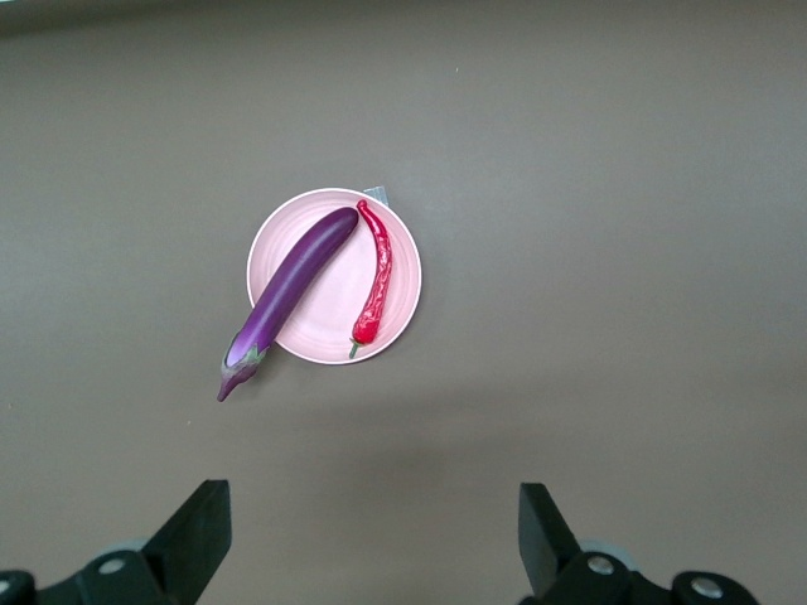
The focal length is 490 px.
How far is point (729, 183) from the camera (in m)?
0.54
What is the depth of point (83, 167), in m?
0.57
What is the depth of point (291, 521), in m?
0.59
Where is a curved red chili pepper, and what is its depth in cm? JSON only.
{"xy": [366, 328], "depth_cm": 55.1}
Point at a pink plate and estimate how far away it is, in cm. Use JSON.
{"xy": [318, 330], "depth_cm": 56.8}
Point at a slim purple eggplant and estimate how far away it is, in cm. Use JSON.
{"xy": [320, 242], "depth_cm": 53.7}
